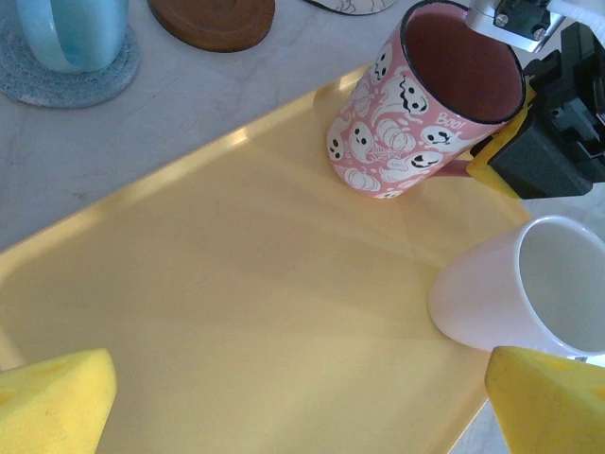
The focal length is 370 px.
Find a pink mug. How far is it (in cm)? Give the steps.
Position in the image: (397, 142)
Edge pixels: (374, 61), (463, 150)
Size in pixels = √((463 - 374)² + (150 - 61)²) = 126 px
Actual size ≈ 7.6 cm
Distance from the camera = focal length × actual size / size in pixels = 370 × 7.6 / 126 = 22.3 cm
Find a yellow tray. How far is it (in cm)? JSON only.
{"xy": [236, 293], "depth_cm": 25.0}
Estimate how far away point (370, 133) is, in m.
0.245
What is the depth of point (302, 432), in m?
0.235
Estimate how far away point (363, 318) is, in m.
0.272
